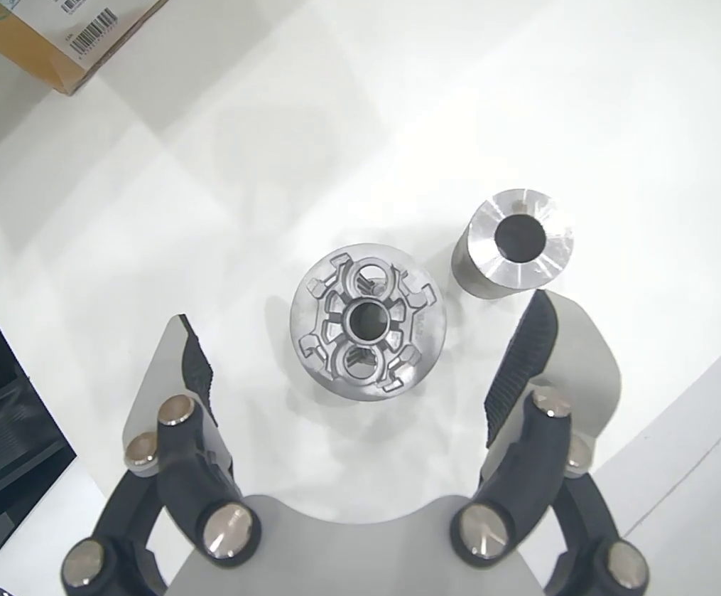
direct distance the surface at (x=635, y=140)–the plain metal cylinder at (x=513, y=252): 10.8 cm
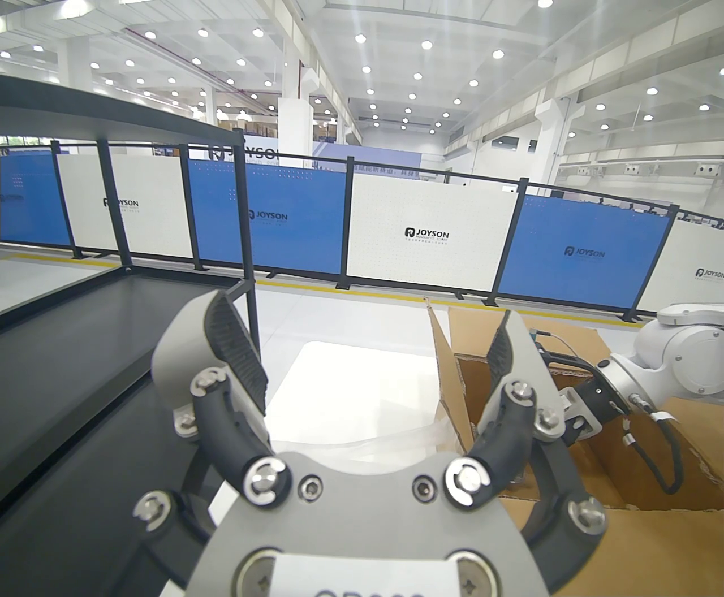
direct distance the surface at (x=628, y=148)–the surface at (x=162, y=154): 682.8 cm
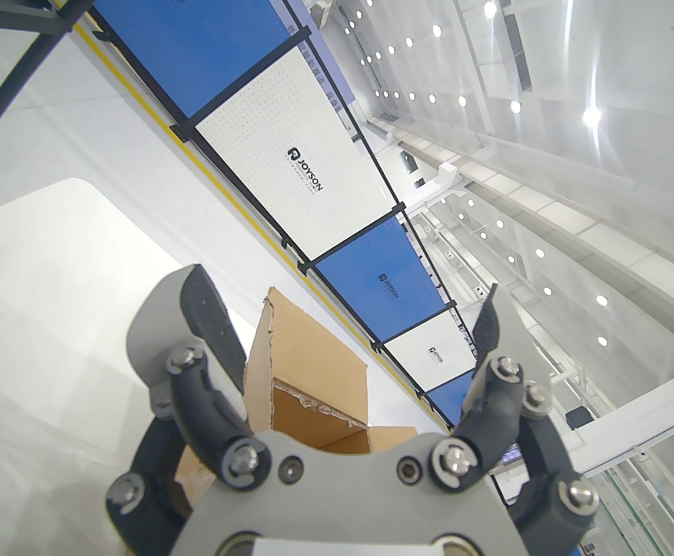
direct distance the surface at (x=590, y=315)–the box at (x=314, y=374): 769.3 cm
